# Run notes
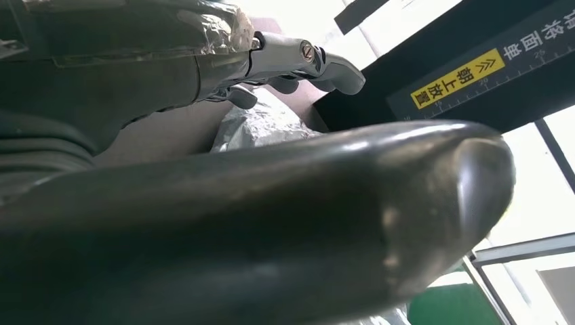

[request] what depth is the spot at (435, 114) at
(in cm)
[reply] 35.2
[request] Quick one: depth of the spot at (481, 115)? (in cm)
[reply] 33.3
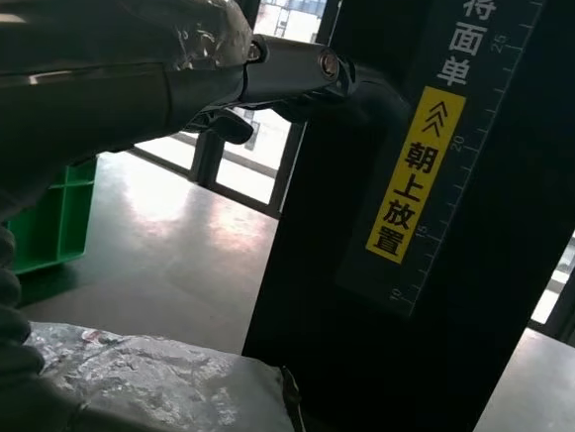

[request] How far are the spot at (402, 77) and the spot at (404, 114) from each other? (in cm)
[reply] 2.0
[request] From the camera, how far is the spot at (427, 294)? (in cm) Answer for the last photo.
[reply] 23.7
